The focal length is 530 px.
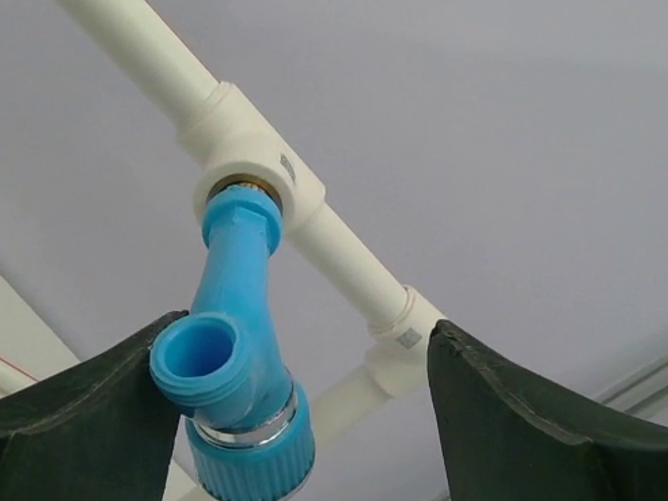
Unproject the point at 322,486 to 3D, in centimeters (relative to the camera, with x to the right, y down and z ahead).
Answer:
(-1.4, 28.3, 62.7)

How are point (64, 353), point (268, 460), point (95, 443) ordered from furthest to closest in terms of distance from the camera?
point (64, 353), point (268, 460), point (95, 443)

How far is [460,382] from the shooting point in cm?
11.5

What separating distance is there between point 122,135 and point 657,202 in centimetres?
54.1

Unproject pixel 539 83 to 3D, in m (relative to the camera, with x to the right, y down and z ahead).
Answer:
(0.192, -0.156, 0.504)

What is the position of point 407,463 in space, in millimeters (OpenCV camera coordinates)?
(85, 247, 610)

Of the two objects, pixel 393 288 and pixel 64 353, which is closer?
pixel 393 288

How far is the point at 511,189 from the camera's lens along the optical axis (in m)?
0.529

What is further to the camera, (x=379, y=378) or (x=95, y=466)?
(x=379, y=378)

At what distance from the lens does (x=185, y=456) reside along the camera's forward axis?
0.635 m

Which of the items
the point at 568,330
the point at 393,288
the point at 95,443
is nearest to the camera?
the point at 95,443

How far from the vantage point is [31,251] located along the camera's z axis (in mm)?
594

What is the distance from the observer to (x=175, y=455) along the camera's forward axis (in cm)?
63.5

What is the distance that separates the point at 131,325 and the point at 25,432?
573 mm

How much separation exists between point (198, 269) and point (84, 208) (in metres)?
0.143

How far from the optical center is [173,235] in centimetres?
57.5

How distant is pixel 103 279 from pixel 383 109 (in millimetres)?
360

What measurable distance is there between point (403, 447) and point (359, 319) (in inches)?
6.38

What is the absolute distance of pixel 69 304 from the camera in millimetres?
604

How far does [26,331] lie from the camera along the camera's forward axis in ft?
1.883

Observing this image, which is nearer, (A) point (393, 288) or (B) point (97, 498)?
(B) point (97, 498)

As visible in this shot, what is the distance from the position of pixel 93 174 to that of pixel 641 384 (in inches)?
24.22

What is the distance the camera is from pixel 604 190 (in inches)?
20.52
